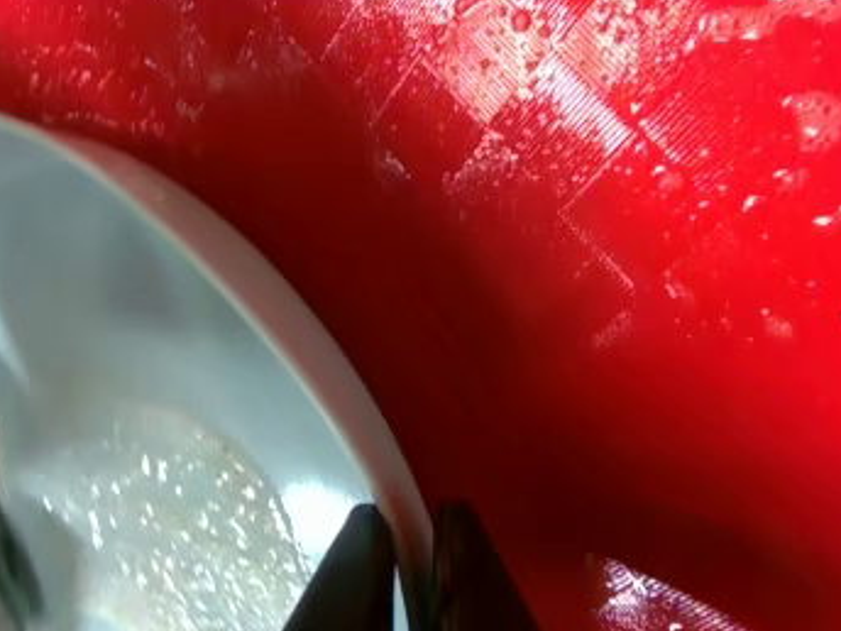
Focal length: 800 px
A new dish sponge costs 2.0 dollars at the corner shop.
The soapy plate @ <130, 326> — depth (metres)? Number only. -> 0.132
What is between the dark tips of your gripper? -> The rim of a pale, round dish
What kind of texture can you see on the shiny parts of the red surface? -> It has patches of fine parallel ridges set at different angles, like a woven pattern.
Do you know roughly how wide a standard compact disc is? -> A standard compact disc is 12 centimetres across.
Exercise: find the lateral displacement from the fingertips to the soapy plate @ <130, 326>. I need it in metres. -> 0.047 to the left
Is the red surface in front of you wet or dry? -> Wet
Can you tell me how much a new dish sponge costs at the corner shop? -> 2.0 dollars
